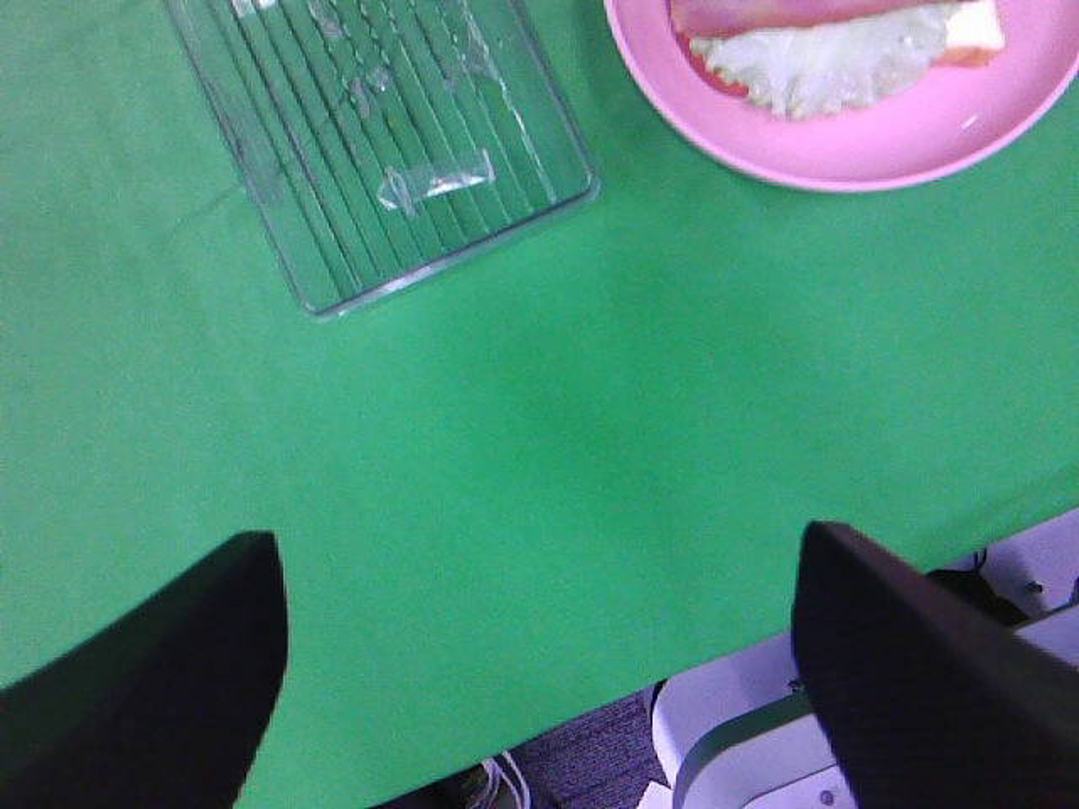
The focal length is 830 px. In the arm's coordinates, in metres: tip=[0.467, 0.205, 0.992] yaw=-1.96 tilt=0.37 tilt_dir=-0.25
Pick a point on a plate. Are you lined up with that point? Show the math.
Plate: pixel (961, 113)
Going straight down, the gripper lands at: (553, 436)
Gap right in the image ≈ 0.176 m
Gap up in the image ≈ 0.147 m
Image right, in the arm's axes = (cos(yaw), sin(yaw)) = (cos(-1.96), sin(-1.96)) = (-0.379, -0.925)
Image up, in the arm's axes = (-sin(yaw), cos(yaw)) = (0.925, -0.379)
Move = gap right × image right + gap up × image up = 0.176 × (-0.379, -0.925) + 0.147 × (0.925, -0.379) = (0.069, -0.219) m
New position = tip + move = (0.467, 0.205) + (0.069, -0.219) = (0.536, -0.014) m
Distance to move = √(0.069² + (-0.219)²) = 0.230 m
Lined up (within 0.02 m)? 0.230 ≥ 0.02, so no
